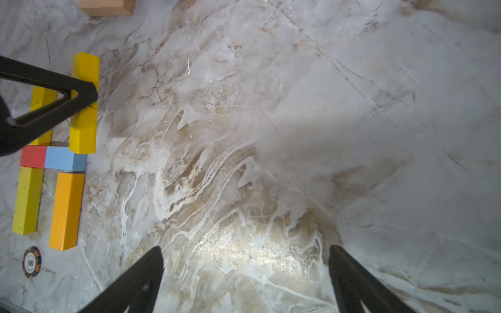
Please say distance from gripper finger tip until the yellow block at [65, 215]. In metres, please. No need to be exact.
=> 0.26 metres
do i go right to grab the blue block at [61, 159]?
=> No
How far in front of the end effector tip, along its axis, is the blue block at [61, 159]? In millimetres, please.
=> 141 millimetres
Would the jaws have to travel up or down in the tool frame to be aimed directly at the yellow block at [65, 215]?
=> Down
